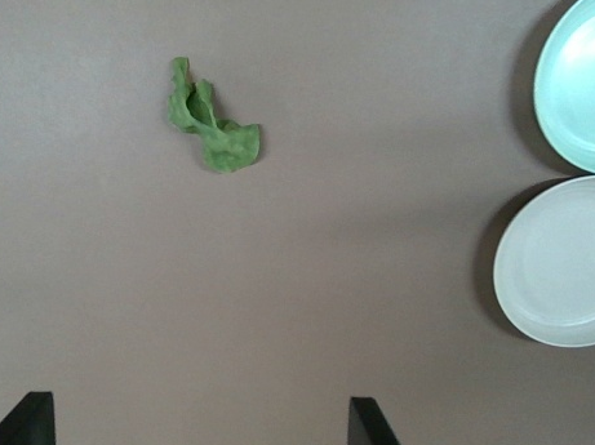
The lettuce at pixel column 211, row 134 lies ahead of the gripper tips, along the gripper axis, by 13.9 inches.
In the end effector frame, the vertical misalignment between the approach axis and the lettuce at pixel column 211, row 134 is 5.1 inches up.
